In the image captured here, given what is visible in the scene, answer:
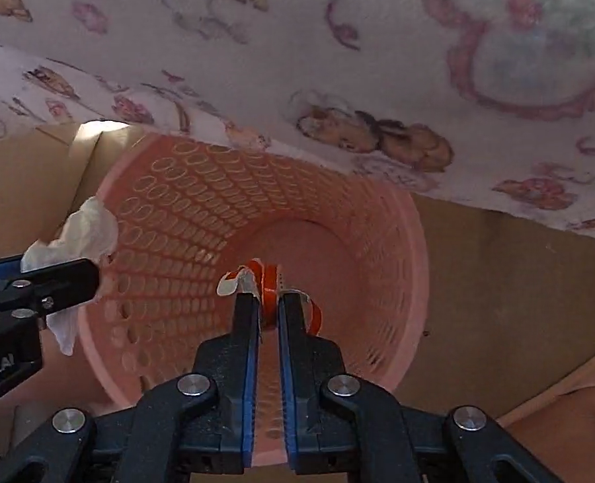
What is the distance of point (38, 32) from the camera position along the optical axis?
7.5 cm

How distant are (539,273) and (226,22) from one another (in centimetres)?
45.6

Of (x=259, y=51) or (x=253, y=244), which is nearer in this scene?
(x=259, y=51)

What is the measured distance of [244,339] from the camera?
0.098 meters

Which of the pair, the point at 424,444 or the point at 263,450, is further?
the point at 263,450

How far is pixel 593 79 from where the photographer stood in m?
0.038

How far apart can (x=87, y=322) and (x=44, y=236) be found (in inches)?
11.97

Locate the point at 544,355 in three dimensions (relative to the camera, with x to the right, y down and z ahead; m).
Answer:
(0.282, 0.136, 0.389)

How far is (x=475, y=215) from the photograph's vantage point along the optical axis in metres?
0.422

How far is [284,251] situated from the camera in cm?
45.5

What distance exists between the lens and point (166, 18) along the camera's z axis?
60 millimetres

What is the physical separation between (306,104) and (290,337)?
0.186 feet

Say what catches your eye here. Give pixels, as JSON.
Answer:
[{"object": "pink basket", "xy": [375, 284]}]

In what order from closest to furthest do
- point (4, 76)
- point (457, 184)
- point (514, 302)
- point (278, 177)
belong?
point (457, 184), point (4, 76), point (278, 177), point (514, 302)

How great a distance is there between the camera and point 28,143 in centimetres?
40.0

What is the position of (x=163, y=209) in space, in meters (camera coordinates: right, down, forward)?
(-0.113, -0.026, 0.329)

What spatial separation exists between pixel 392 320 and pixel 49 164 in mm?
451

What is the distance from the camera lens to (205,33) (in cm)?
6.1
